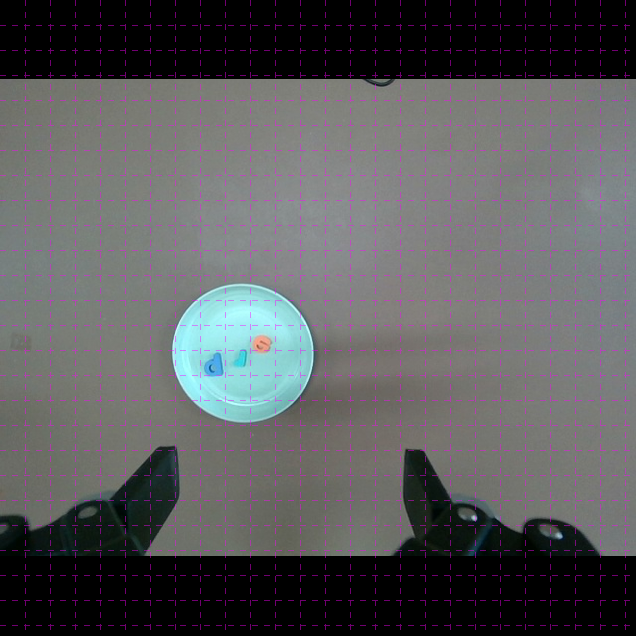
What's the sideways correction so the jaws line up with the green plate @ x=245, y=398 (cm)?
left: 9.7 cm

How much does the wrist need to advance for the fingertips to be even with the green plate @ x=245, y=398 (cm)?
39.6 cm

